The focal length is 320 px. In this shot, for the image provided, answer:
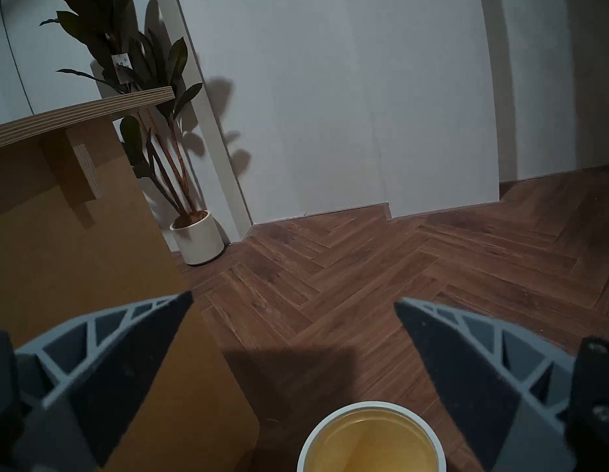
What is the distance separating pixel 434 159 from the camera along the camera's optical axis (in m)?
1.35

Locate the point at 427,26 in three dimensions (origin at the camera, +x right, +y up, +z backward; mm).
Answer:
(479, 796, -1107)

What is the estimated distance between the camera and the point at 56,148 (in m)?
0.31

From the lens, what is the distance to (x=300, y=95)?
1.50 m

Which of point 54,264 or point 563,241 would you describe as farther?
point 563,241

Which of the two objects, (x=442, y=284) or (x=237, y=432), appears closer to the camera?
(x=237, y=432)

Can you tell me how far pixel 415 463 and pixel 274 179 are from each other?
1.46 meters

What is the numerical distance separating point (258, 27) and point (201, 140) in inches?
23.81

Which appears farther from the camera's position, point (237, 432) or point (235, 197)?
point (235, 197)

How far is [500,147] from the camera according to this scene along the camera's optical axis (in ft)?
4.76

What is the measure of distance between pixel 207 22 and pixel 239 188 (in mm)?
871

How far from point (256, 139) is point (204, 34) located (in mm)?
582

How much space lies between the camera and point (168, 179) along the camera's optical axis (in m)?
1.50

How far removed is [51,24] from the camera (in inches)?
58.26

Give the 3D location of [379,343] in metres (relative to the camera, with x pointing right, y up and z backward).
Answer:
(0.206, -0.295, -0.881)

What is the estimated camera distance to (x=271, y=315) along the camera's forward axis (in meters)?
1.10

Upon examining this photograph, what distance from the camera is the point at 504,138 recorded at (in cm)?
142.9

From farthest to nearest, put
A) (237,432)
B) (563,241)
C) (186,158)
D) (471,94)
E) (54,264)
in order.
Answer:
(186,158), (471,94), (563,241), (237,432), (54,264)

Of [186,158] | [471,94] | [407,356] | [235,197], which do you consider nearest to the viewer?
[407,356]

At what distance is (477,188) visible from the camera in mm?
1376

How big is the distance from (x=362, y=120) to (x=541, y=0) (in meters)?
0.97

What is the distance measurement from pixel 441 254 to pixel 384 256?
0.21 meters

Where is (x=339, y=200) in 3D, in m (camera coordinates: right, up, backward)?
(0.192, 0.188, -1.721)
